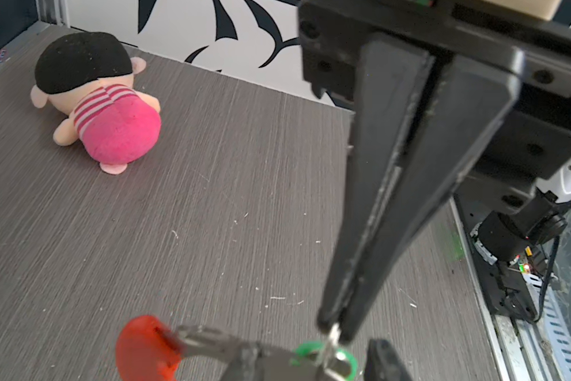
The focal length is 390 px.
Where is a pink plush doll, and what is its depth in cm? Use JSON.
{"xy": [85, 68], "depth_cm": 48.3}
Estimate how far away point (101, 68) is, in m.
0.493
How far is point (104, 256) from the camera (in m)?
0.407
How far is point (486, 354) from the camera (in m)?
0.463
